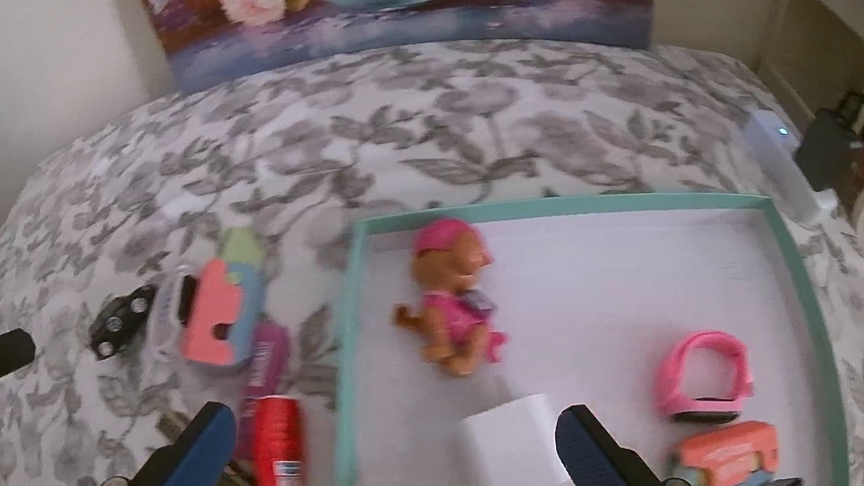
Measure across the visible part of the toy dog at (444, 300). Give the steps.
True size ≈ 7.5 cm
Opposite edges: (430, 224), (459, 376)
Size in pixels = √((459 − 430)² + (376 − 224)²) = 155 px
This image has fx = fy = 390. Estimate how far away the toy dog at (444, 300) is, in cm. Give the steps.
Distance = focal length × true size ÷ size in pixels = 390 × 7.5 ÷ 155 = 18.9 cm
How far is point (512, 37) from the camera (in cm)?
33.0
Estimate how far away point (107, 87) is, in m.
0.452
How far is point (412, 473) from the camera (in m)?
0.171
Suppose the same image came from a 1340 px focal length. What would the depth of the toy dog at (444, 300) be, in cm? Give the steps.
Distance = focal length × true size ÷ size in pixels = 1340 × 7.5 ÷ 155 = 64.8 cm
